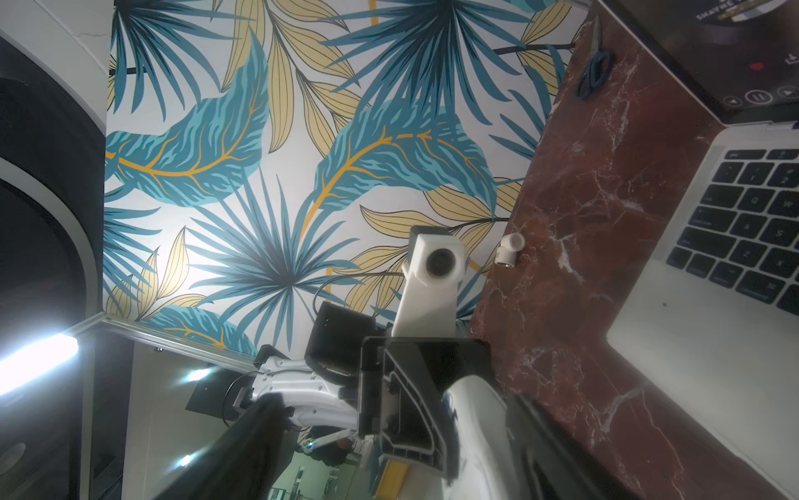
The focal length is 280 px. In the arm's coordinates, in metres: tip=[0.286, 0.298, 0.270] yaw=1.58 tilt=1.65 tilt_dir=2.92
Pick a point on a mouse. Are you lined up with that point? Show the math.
Mouse: at (476, 432)
Where the gripper would land, going straight down: right of the picture
Error right in the picture: about -0.009 m
Error up in the picture: about 0.011 m
Picture right, in the arm's axes = (cos(yaw), sin(yaw)) = (cos(1.58), sin(1.58)) = (-0.009, 1.000)
Picture up, in the arm's axes = (-sin(yaw), cos(yaw)) = (-1.000, -0.009)
Move = error right * picture right + error up * picture up = -0.009 * (-0.009, 1.000) + 0.011 * (-1.000, -0.009) = (-0.011, -0.009) m
Target = tip + move = (0.286, 0.298) + (-0.011, -0.009) = (0.275, 0.289) m
Distance to move = sqrt((-0.011)^2 + (-0.009)^2) = 0.014 m
Lined up (within 0.02 m)? 0.014 < 0.02, so yes
